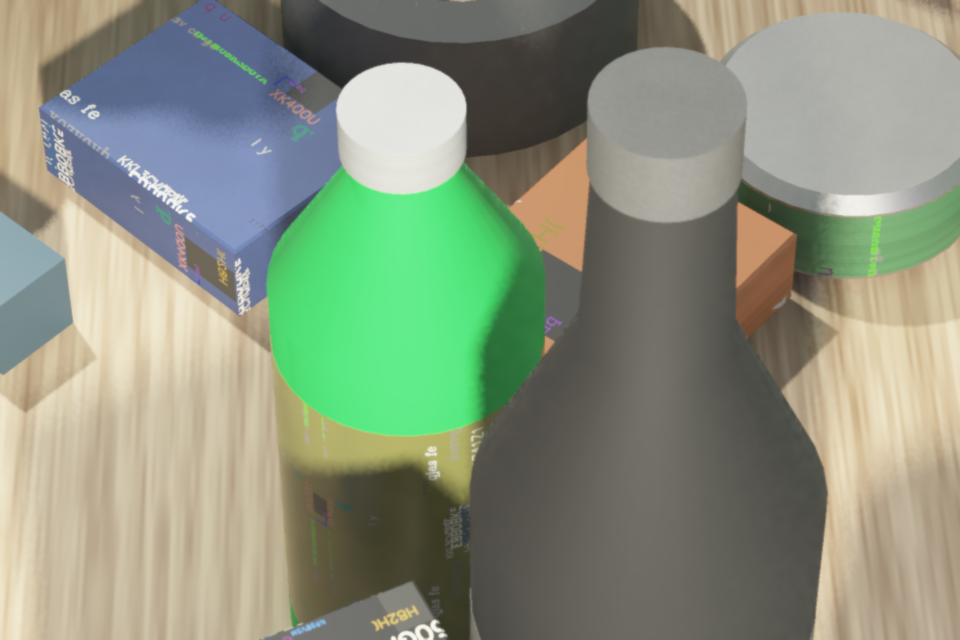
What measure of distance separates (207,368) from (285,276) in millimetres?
174

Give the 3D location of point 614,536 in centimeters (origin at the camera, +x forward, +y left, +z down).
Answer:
(72.0, -2.7, 4.4)

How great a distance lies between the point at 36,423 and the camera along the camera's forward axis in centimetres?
101.0

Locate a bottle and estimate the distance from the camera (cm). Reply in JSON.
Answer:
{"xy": [395, 349], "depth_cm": 84.0}

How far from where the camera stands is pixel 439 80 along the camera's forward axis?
32.59 inches

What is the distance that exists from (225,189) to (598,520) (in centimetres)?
33.7

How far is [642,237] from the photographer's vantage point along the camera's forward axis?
0.676m

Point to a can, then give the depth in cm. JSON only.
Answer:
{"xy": [852, 141], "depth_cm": 103.5}

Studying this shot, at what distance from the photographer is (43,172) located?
3.532 feet

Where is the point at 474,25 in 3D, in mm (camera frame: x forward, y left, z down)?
(1049, 2, -87)

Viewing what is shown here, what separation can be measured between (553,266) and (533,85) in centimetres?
7.6

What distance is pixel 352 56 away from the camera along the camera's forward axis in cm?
106.2

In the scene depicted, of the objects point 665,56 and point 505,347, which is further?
point 505,347

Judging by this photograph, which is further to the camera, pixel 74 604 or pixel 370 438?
pixel 74 604

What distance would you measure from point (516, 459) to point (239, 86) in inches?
13.83

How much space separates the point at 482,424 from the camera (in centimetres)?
86.2

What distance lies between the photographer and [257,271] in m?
1.030

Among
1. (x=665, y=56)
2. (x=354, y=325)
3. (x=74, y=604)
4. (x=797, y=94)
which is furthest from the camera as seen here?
(x=797, y=94)

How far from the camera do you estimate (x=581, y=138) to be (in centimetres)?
108.5
